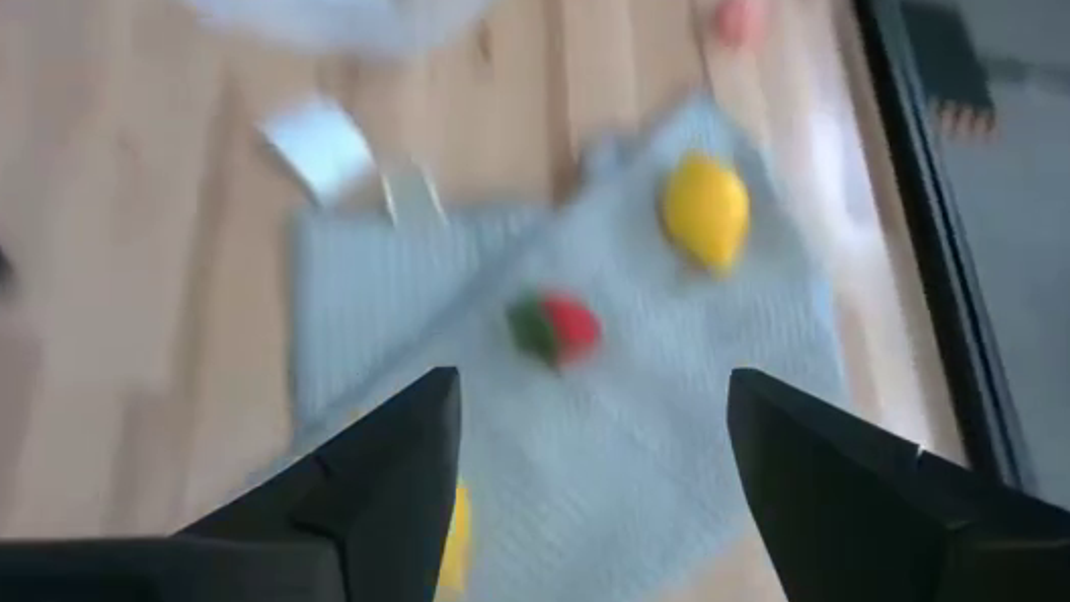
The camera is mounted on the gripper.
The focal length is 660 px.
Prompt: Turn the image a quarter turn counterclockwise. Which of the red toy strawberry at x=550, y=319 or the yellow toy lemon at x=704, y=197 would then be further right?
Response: the red toy strawberry

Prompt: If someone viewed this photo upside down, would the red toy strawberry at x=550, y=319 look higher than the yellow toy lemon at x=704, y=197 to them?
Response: yes

